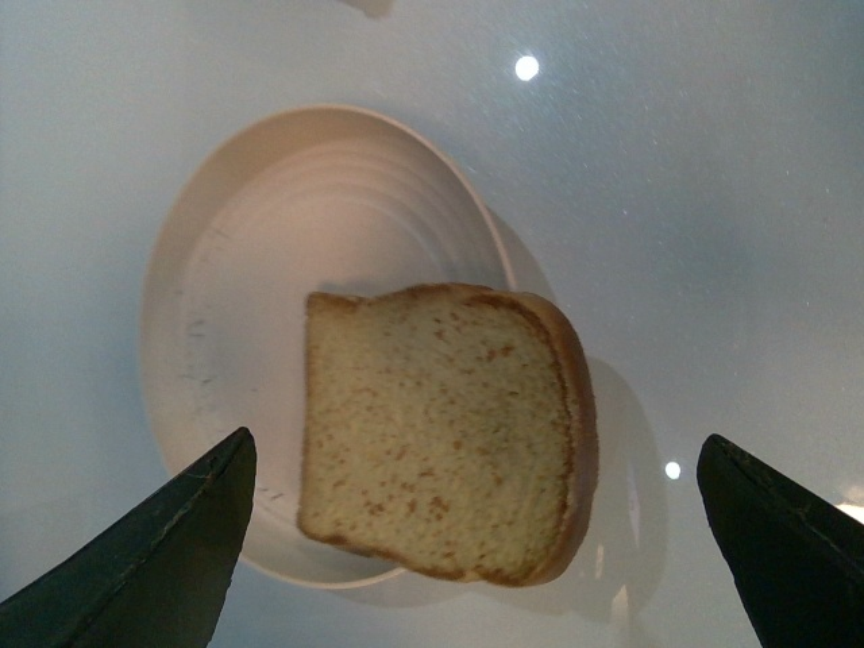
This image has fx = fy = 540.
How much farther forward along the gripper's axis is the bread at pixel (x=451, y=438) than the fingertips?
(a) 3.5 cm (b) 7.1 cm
b
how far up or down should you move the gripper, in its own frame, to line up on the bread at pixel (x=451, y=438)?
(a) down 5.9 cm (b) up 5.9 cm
a
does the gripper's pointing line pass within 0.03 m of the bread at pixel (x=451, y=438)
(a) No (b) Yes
a
